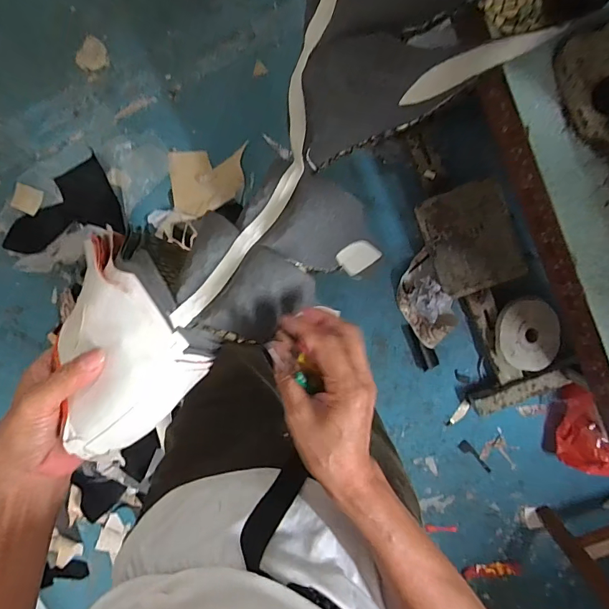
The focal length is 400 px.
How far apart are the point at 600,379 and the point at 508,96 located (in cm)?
25.8

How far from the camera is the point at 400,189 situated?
1.034 m

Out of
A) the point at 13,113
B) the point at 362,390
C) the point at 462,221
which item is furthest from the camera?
the point at 13,113

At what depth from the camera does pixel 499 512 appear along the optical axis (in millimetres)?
1135

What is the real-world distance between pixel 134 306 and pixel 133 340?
2.5 centimetres

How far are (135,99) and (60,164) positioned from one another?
0.868ft

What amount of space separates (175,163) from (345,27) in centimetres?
86.9

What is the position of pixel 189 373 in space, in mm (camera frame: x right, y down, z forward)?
(-87, 53, 301)

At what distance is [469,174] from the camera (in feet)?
3.059

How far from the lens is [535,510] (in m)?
1.109

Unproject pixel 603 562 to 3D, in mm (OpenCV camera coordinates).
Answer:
(668, 576, 885)

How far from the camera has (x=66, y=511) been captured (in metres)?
1.185

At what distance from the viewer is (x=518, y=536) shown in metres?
1.145

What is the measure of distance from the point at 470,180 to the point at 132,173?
0.843 m

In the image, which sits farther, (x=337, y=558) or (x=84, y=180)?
(x=84, y=180)

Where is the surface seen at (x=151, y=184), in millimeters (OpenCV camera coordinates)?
(-401, -316, 1040)

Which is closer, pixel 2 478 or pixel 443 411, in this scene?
pixel 2 478

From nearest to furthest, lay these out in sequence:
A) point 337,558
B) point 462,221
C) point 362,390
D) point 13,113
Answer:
1. point 362,390
2. point 337,558
3. point 462,221
4. point 13,113

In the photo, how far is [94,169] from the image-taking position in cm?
105.4

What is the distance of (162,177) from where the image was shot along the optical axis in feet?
3.413

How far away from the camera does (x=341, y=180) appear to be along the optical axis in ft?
3.333

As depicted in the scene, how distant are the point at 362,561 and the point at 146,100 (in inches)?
43.57

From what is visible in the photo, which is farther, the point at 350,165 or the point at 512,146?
the point at 350,165
